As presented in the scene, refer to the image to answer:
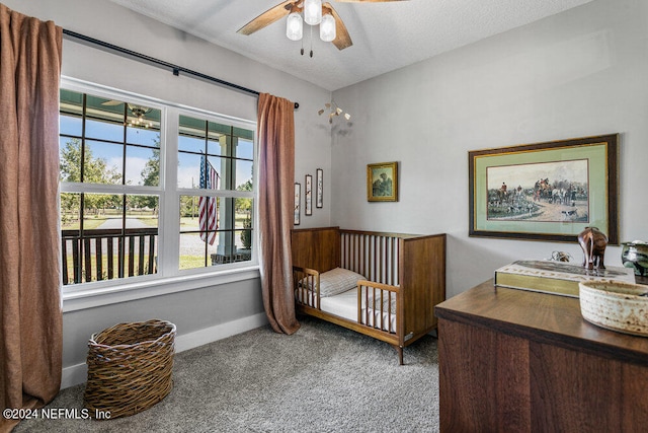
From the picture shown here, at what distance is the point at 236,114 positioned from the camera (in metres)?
3.06

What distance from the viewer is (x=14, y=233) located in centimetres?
180

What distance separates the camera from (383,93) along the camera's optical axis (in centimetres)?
347

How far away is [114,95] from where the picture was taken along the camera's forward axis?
2.39 m

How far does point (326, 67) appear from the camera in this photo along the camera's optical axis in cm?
334

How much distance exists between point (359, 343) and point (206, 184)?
205 cm

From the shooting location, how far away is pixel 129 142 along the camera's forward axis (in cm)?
252

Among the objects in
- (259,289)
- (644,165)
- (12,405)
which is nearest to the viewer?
(12,405)

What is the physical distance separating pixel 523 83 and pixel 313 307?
8.91 ft

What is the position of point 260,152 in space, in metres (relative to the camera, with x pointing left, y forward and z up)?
(0.63, 3.09, 0.63)

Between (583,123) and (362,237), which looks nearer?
(583,123)

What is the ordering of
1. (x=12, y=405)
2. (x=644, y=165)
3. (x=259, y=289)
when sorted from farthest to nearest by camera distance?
1. (x=259, y=289)
2. (x=644, y=165)
3. (x=12, y=405)

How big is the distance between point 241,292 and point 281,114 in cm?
189

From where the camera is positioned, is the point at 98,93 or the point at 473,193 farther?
the point at 473,193

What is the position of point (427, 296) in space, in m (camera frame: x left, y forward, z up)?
(-0.91, 2.72, -0.70)

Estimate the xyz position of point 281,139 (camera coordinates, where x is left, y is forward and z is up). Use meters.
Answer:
(0.43, 3.23, 0.80)

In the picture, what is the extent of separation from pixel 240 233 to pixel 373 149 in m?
1.75

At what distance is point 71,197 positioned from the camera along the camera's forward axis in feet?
7.54

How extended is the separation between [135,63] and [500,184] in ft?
10.3

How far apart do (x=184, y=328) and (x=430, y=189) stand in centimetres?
263

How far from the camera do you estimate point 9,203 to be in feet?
5.87

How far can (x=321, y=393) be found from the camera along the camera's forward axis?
2.05 m
